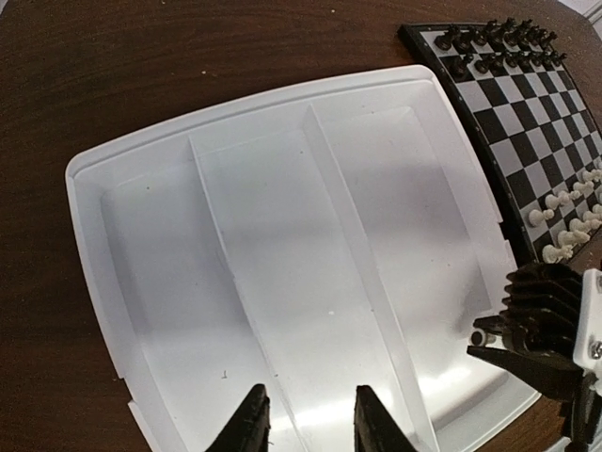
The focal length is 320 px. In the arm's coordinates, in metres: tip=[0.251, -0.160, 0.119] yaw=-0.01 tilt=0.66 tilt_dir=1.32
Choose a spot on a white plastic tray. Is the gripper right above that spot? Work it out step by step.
White plastic tray: at (297, 239)
Going straight down, the gripper lands at: (283, 350)
Gap right in the image ≈ 0.009 m
Gap up in the image ≈ 0.073 m
Image right, in the arm's axes = (cos(yaw), sin(yaw)) = (cos(-0.01), sin(-0.01)) = (1.000, -0.010)
Image up, in the arm's axes = (-sin(yaw), cos(yaw)) = (0.010, 1.000)
Move = gap right × image right + gap up × image up = 0.009 × (1.000, -0.010) + 0.073 × (0.010, 1.000) = (0.010, 0.073) m
New position = tip + move = (0.251, -0.160) + (0.010, 0.073) = (0.261, -0.087) m
Length of the move = √(0.010² + 0.073²) = 0.074 m
Lined up (within 0.02 m)? 0.074 ≥ 0.02, so no
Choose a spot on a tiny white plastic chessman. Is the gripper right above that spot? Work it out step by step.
Tiny white plastic chessman: at (536, 216)
Going straight down, the gripper lands at: (283, 350)
Gap right in the image ≈ 0.218 m
Gap up in the image ≈ 0.098 m
Image right, in the arm's axes = (cos(yaw), sin(yaw)) = (cos(-0.01), sin(-0.01)) = (1.000, -0.010)
Image up, in the arm's axes = (-sin(yaw), cos(yaw)) = (0.010, 1.000)
Move = gap right × image right + gap up × image up = 0.218 × (1.000, -0.010) + 0.098 × (0.010, 1.000) = (0.219, 0.096) m
New position = tip + move = (0.251, -0.160) + (0.219, 0.096) = (0.470, -0.064) m
Length of the move = √(0.219² + 0.096²) = 0.239 m
Lined up (within 0.02 m)? 0.239 ≥ 0.02, so no
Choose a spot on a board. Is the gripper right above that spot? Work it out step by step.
Board: at (525, 117)
Going straight down, the gripper lands at: (283, 350)
Gap right in the image ≈ 0.241 m
Gap up in the image ≈ 0.207 m
Image right, in the arm's axes = (cos(yaw), sin(yaw)) = (cos(-0.01), sin(-0.01)) = (1.000, -0.010)
Image up, in the arm's axes = (-sin(yaw), cos(yaw)) = (0.010, 1.000)
Move = gap right × image right + gap up × image up = 0.241 × (1.000, -0.010) + 0.207 × (0.010, 1.000) = (0.243, 0.205) m
New position = tip + move = (0.251, -0.160) + (0.243, 0.205) = (0.494, 0.045) m
Length of the move = √(0.243² + 0.205²) = 0.318 m
Lined up (within 0.02 m)? 0.318 ≥ 0.02, so no
